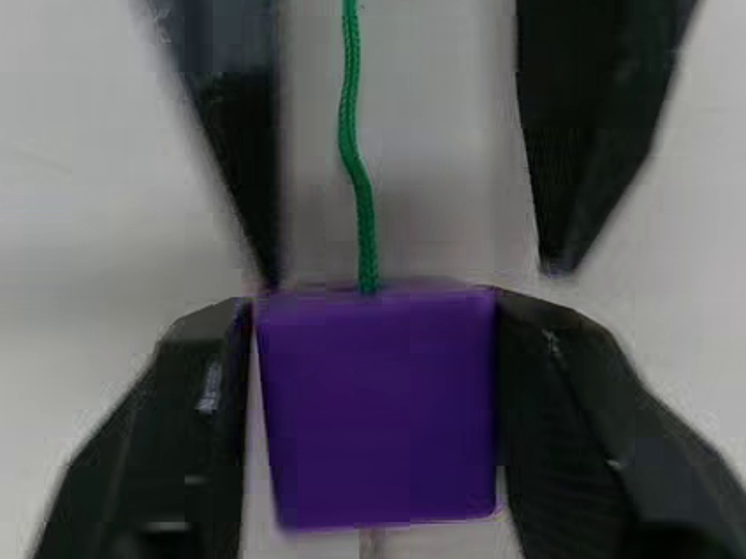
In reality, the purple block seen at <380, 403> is 29 mm wide.
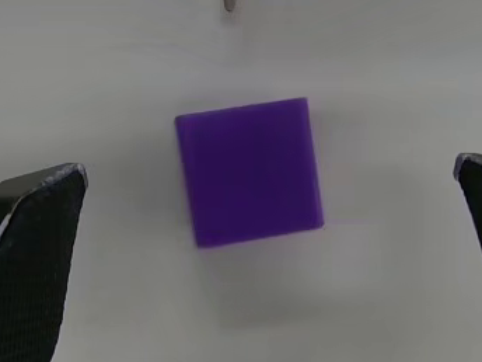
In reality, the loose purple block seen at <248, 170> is 29 mm wide.
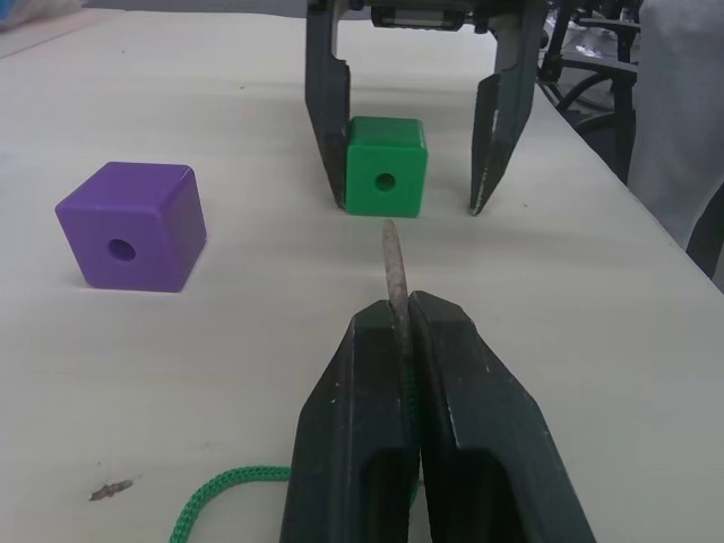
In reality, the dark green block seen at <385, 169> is 29 mm wide.
